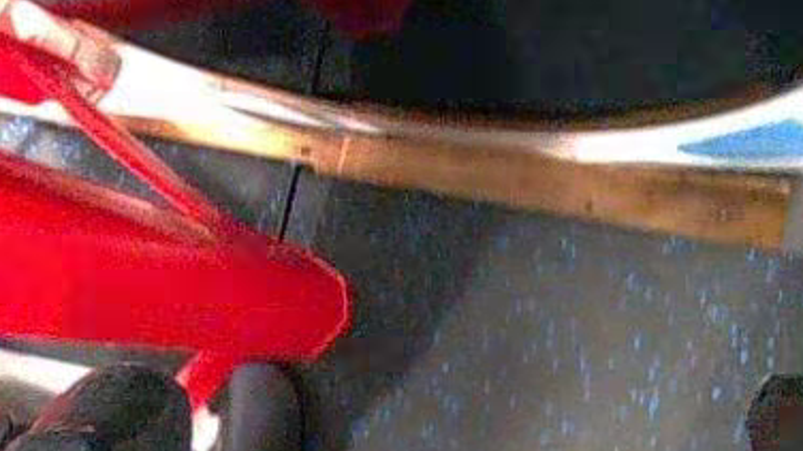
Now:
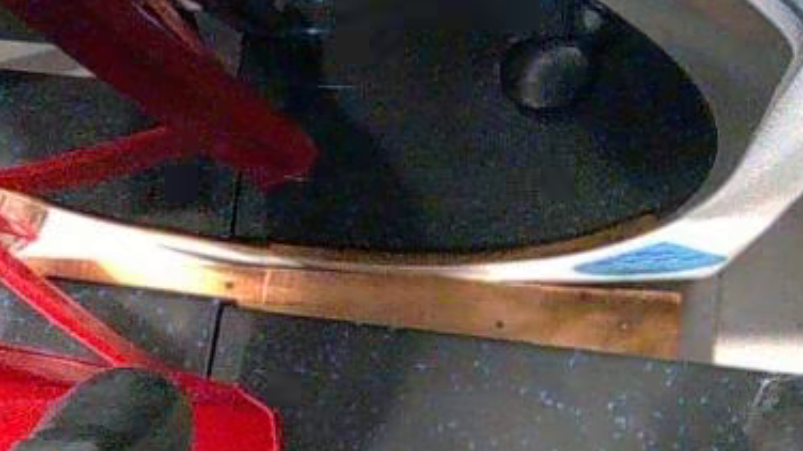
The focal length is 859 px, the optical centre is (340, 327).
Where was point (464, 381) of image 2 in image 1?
[548, 261]
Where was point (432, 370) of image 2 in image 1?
[514, 248]
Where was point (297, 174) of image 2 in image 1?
[389, 23]
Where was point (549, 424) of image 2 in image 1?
[635, 311]
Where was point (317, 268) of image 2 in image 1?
[399, 136]
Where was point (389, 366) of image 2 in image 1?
[469, 241]
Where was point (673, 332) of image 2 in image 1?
[778, 224]
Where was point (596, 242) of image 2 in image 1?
[706, 112]
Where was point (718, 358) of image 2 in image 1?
out of view
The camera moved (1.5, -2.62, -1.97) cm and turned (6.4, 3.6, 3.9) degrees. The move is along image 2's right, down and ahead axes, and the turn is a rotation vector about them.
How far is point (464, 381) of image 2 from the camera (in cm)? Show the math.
Match in image 1: (548, 261)
Lens distortion: small
With the camera's turn undone = (548, 261) rotated by (-6.4, -3.6, -3.9) degrees = (489, 345)
Disparity in y = 345 - 381 = -36 px
Pixels from centre = 345 - 327 = 18 px
Depth = (focal length · move down - pixels from centre · move ahead) / disparity = (859 · (-2.62) - 18 · (-1.97)) / (-36) = (-2250.58 - (-35.46)) / (-36) = -2215.12 / (-36) = 61.5 cm
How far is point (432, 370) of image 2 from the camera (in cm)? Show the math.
Match in image 1: (514, 248)
Lens distortion: small
With the camera's turn undone = (514, 248) rotated by (-6.4, -3.6, -3.9) degrees = (455, 335)
Disparity in y = 335 - 370 = -35 px
Pixels from centre = 335 - 327 = 8 px
Depth = (focal length · move down - pixels from centre · move ahead) / disparity = (859 · (-2.62) - 8 · (-1.97)) / (-35) = (-2250.58 - (-15.76)) / (-35) = -2234.82 / (-35) = 63.9 cm
